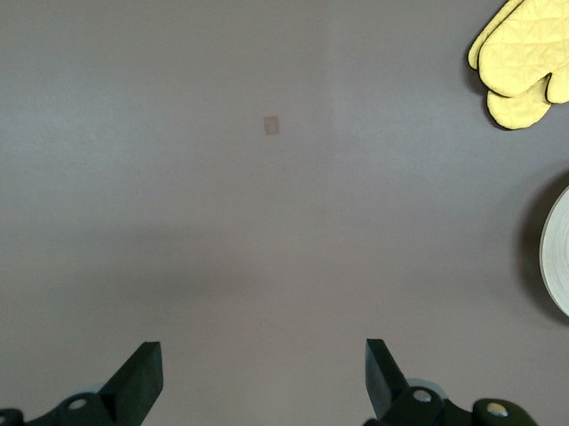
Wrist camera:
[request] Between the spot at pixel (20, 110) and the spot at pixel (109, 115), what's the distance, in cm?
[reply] Approx. 14.5 centimeters.
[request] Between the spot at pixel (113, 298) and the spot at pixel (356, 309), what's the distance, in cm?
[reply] Approx. 42.2 centimeters.
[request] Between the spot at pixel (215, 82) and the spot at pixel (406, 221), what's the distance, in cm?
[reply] Approx. 38.8 centimeters.
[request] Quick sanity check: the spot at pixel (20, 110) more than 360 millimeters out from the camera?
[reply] Yes.
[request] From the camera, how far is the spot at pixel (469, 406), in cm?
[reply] Approx. 61.7 centimeters.
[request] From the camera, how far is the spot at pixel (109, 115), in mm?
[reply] Approx. 558 millimeters.
